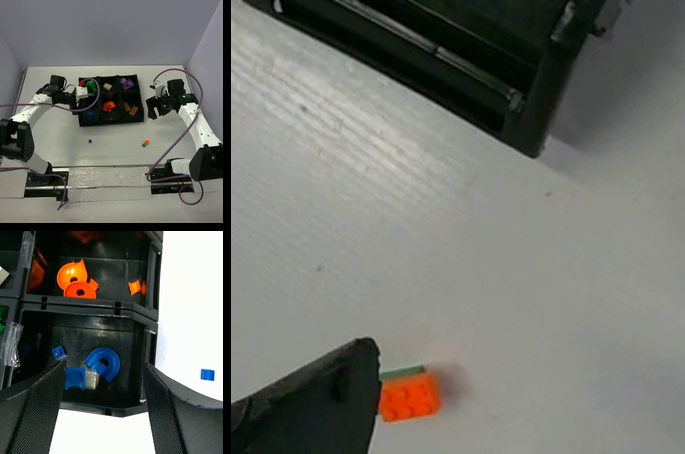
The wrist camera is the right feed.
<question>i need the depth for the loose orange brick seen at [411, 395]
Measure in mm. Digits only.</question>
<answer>298</answer>
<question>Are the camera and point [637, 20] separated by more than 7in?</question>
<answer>yes</answer>
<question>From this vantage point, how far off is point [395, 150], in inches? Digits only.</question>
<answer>11.7</answer>
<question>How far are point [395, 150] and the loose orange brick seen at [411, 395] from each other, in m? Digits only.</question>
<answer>0.102</answer>
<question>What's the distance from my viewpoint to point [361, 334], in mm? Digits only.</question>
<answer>318</answer>
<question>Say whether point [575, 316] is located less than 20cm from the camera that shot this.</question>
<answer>no</answer>
